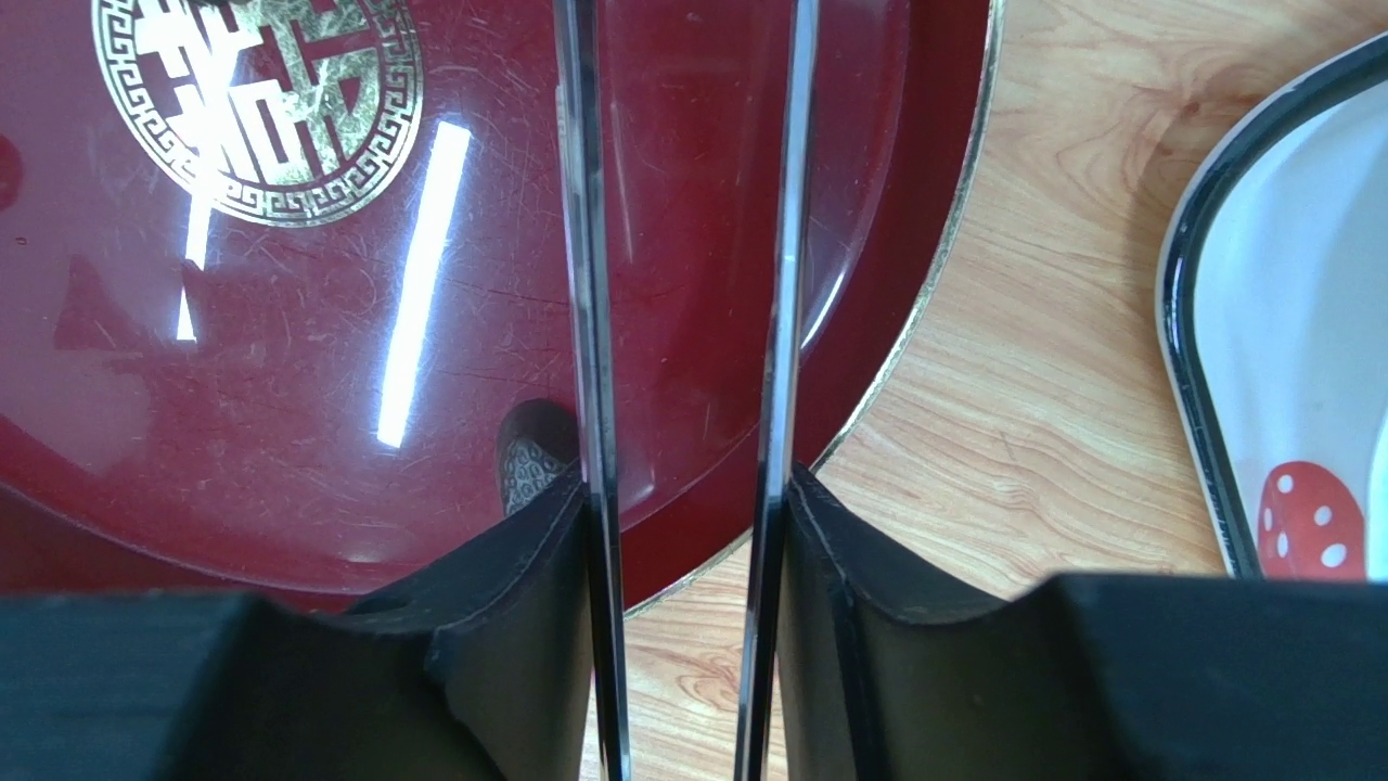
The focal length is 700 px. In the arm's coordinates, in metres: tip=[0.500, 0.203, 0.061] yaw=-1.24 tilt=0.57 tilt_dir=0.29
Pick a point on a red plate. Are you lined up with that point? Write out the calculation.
Red plate: pixel (272, 356)
Where the gripper would land: (680, 414)
Gap right in the picture ~ -0.102 m
Gap up in the picture ~ 0.017 m
Picture right, in the arm's axes = (cos(yaw), sin(yaw)) = (cos(-1.24), sin(-1.24)) = (0.325, -0.946)
Picture up, in the arm's axes = (-sin(yaw), cos(yaw)) = (0.946, 0.325)
Move = gap right * picture right + gap up * picture up = -0.102 * (0.325, -0.946) + 0.017 * (0.946, 0.325) = (-0.017, 0.102) m
New position = tip + move = (0.500, 0.203) + (-0.017, 0.102) = (0.483, 0.305) m
Length of the move = sqrt((-0.017)**2 + 0.102**2) = 0.103 m
Lined up (within 0.02 m)? 0.103 >= 0.02, so no
